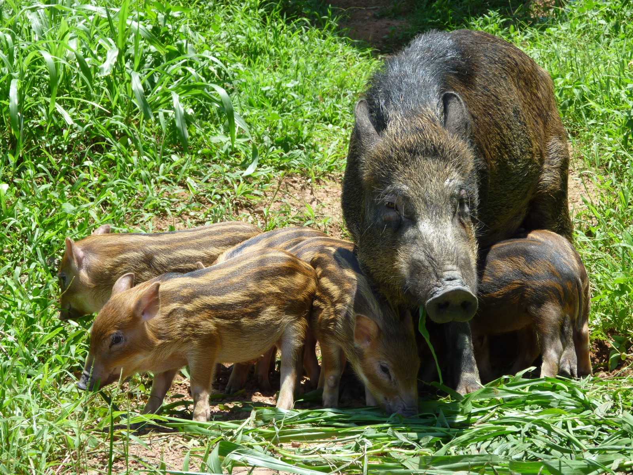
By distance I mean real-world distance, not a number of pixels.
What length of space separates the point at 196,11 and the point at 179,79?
5.86ft

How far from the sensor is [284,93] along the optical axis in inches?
254

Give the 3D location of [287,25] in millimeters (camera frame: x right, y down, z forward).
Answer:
(-333, -2422, 7934)

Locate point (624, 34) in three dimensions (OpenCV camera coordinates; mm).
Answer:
(3213, -2117, 7219)

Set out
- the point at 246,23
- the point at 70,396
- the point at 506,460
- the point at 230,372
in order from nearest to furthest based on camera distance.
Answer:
the point at 506,460 < the point at 70,396 < the point at 230,372 < the point at 246,23

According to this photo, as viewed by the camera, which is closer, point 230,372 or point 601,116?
point 230,372

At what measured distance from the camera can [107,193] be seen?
4.81 meters

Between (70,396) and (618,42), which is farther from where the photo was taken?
(618,42)

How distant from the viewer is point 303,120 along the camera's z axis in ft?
20.4

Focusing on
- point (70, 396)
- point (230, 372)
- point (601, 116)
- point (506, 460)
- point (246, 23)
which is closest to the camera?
point (506, 460)

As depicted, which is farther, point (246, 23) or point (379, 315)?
point (246, 23)

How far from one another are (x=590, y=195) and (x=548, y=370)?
8.24 ft

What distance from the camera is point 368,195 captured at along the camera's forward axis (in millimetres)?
3809

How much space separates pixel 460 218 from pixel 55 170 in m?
3.01

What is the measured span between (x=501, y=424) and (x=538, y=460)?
1.13 feet

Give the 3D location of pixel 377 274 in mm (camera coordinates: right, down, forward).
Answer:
(333, 204, 3773)

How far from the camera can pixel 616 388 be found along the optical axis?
3602mm

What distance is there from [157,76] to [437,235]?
3157 millimetres

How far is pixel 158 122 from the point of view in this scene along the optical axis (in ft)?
17.8

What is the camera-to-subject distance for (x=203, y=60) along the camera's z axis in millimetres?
6094

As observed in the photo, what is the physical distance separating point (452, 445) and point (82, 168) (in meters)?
3.37

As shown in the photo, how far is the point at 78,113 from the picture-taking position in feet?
16.9

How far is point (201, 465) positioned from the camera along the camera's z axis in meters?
2.93
